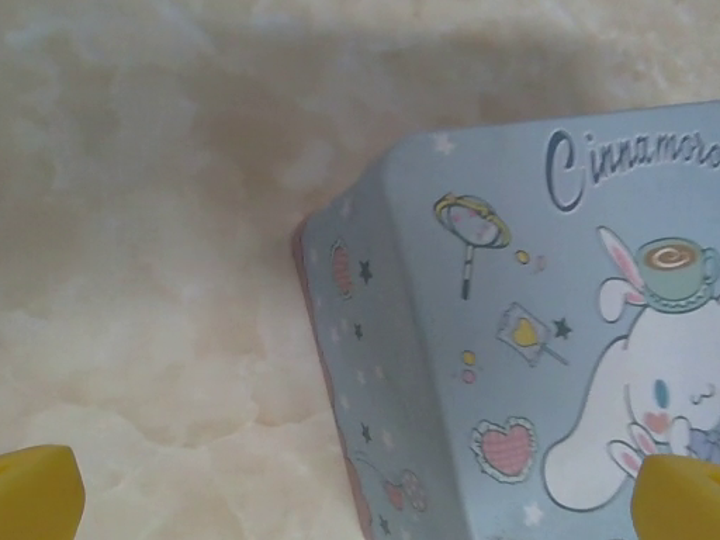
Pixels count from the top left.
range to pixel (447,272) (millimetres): 132
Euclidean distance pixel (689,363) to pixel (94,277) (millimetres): 180
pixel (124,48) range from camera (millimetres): 183
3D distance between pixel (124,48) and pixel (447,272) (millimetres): 134
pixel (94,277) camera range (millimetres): 168
